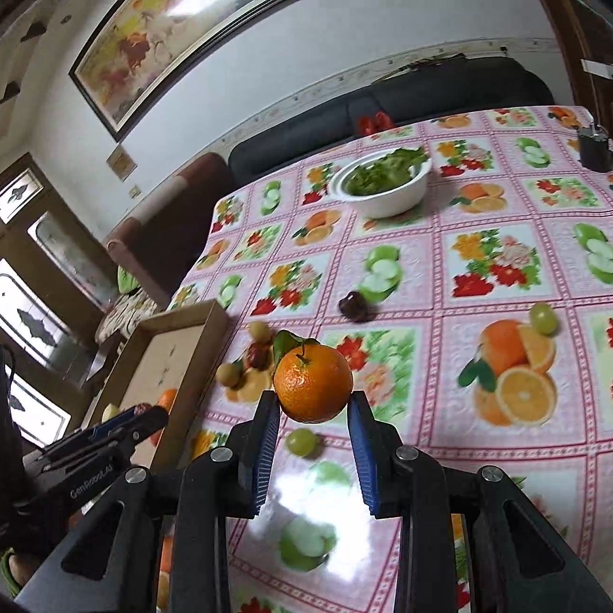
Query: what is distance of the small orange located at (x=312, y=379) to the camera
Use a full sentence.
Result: The distance between the camera and the small orange located at (x=312, y=379) comes out to 10.6 centimetres.
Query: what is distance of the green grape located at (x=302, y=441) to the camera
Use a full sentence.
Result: The distance between the camera and the green grape located at (x=302, y=441) comes out to 20.5 centimetres.
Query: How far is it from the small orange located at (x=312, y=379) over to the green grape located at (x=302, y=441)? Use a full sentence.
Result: The 3D distance between the small orange located at (x=312, y=379) and the green grape located at (x=302, y=441) comes to 12.0 centimetres.
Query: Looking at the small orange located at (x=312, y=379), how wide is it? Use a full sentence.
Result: The small orange located at (x=312, y=379) is approximately 3.0 centimetres in width.
